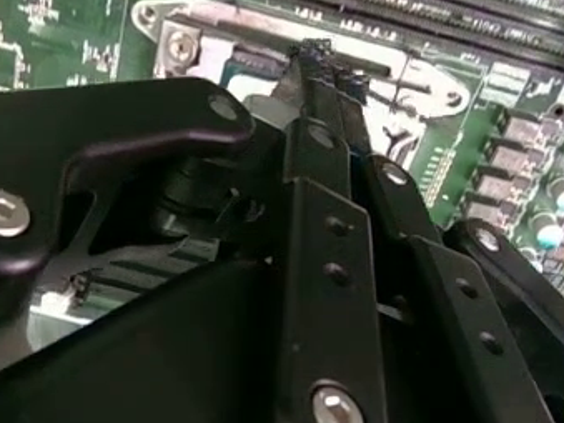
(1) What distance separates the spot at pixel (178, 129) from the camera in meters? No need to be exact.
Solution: That's 0.10 m.
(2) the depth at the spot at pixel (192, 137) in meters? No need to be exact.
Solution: It's roughly 0.10 m from the lens.
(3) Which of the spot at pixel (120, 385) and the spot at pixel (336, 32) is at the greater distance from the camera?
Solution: The spot at pixel (336, 32) is the more distant one.
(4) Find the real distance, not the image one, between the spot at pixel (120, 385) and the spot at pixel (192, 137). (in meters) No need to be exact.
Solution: I'd say 0.05 m.
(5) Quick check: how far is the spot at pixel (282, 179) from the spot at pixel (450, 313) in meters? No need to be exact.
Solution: It comes to 0.03 m.
